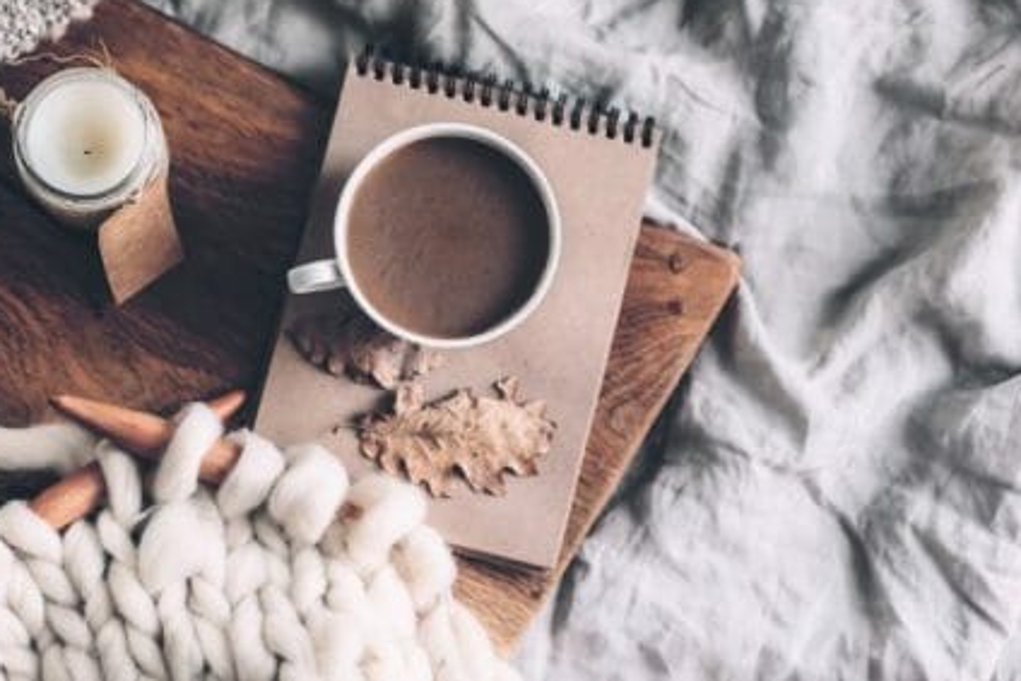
depth at the kraft paper tag: 1029 mm
the spiral notebook depth: 1047 mm
depth reading for the white ceramic mug: 1018 mm
